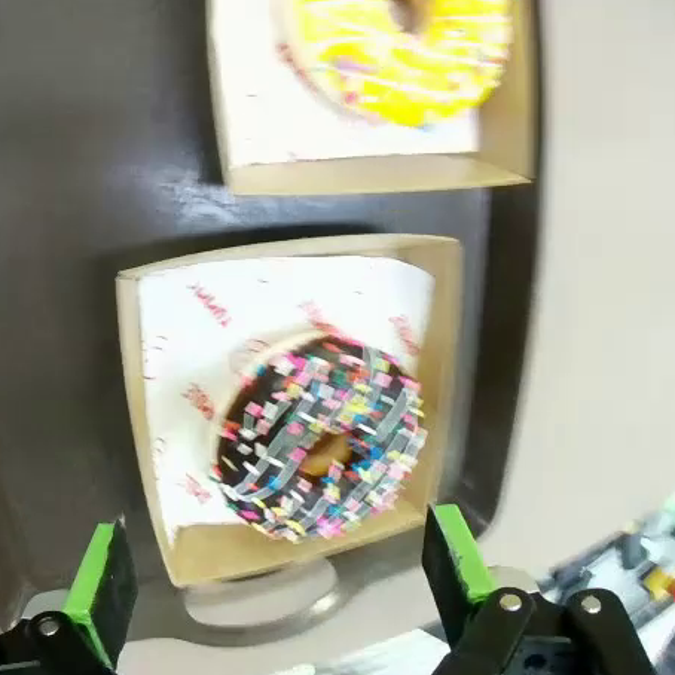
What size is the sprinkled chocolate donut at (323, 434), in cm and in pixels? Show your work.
Physical span ≈ 9.1 cm
Opposite edges: (269, 536), (367, 347)
Span in the image = sqrt((367 - 269)^2 + (536 - 347)^2) = 213 px
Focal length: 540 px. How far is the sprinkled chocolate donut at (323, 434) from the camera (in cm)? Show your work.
Distance = focal length * physical span / span in the image = 540 * 9.1 / 213 = 23.1 cm
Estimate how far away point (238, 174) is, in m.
0.19
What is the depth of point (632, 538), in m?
0.65
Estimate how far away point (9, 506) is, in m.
0.23
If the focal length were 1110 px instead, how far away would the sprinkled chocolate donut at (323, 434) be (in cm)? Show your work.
Distance = focal length * physical span / span in the image = 1110 * 9.1 / 213 = 47.4 cm
